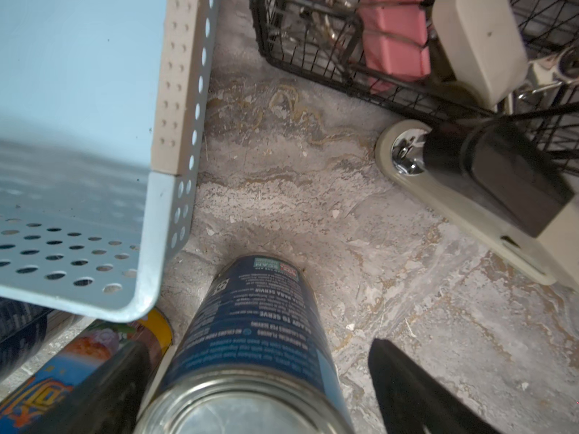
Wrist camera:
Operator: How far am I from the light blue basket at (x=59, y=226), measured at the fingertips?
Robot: Measured at the fingertips, my distance to the light blue basket is 171 mm.
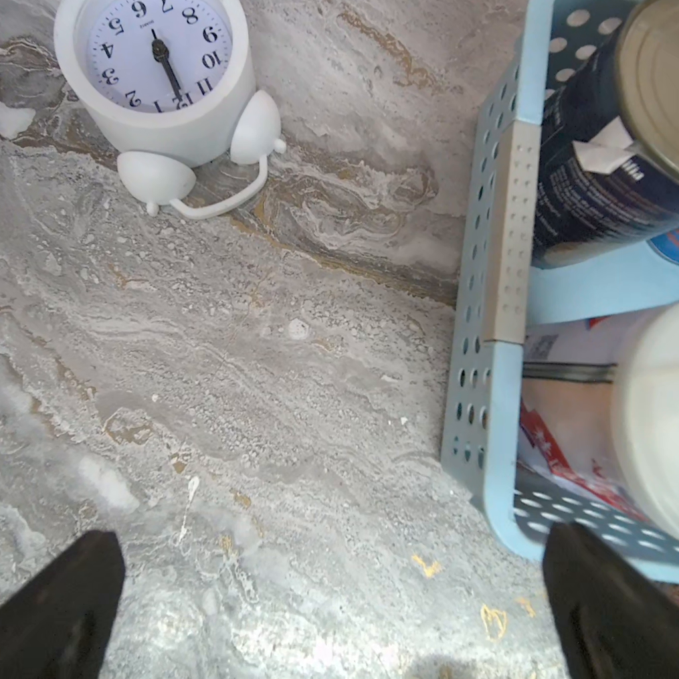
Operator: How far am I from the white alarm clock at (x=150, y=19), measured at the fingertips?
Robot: Measured at the fingertips, my distance to the white alarm clock is 228 mm.
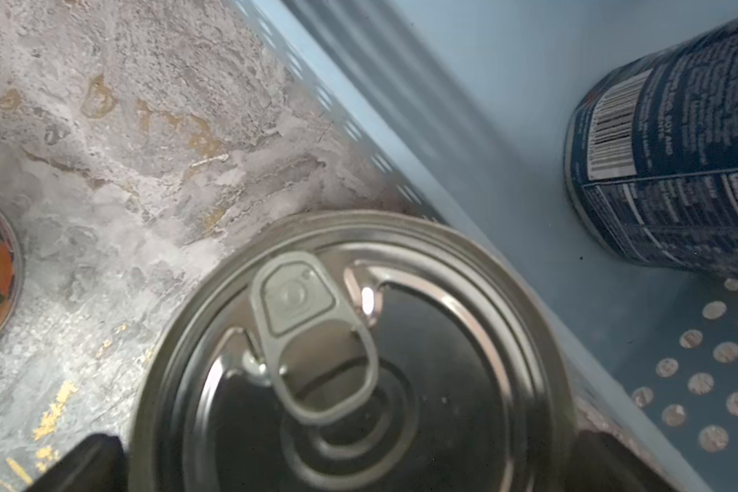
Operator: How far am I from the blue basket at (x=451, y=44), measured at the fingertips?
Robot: Measured at the fingertips, my distance to the blue basket is 165 mm.
